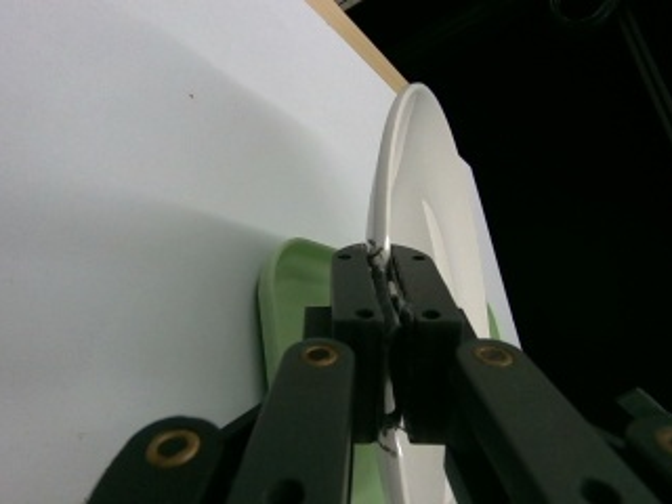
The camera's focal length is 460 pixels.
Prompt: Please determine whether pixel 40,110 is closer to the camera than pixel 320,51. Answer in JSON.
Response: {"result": true}

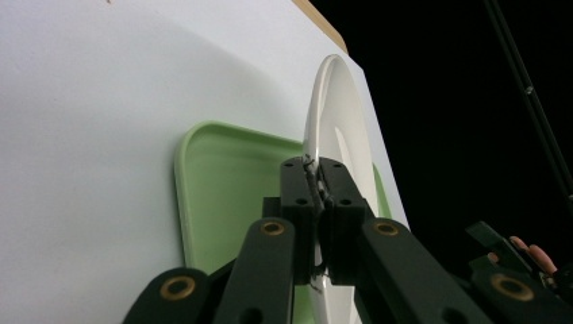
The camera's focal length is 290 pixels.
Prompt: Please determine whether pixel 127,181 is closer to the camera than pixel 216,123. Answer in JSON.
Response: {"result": true}

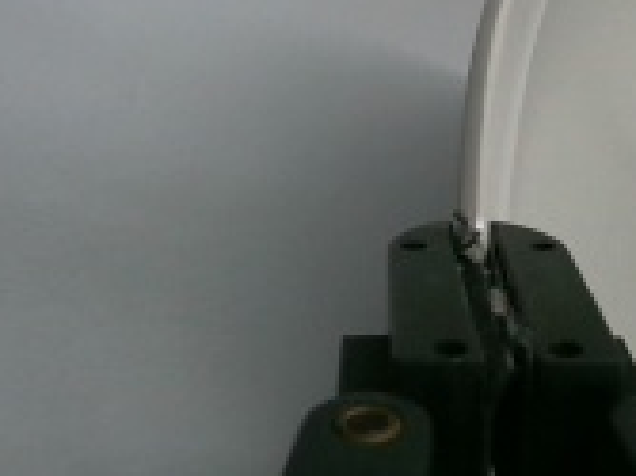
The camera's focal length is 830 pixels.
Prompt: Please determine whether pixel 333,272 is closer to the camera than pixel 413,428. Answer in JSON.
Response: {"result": false}

